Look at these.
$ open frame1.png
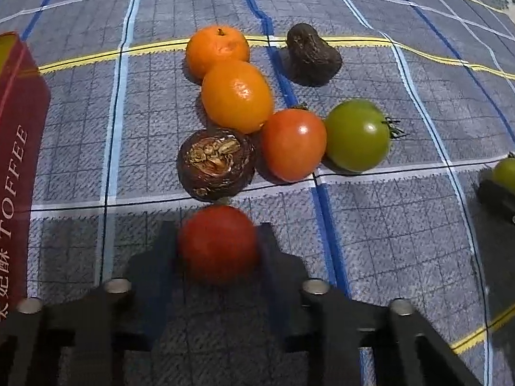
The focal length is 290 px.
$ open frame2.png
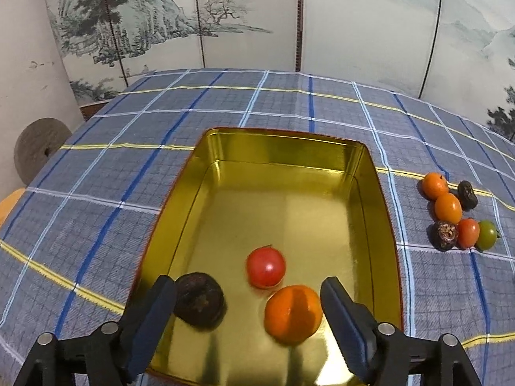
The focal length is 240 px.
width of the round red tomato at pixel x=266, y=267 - 3 cm
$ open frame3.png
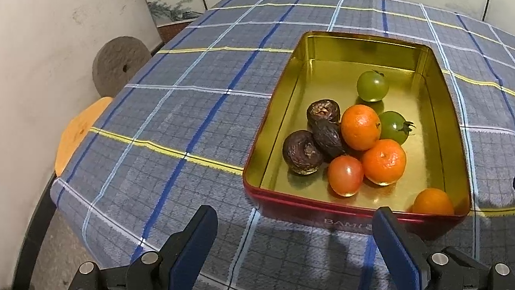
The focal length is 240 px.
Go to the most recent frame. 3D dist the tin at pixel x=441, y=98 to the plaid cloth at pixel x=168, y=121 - 34 cm
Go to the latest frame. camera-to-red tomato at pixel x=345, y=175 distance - 19 cm
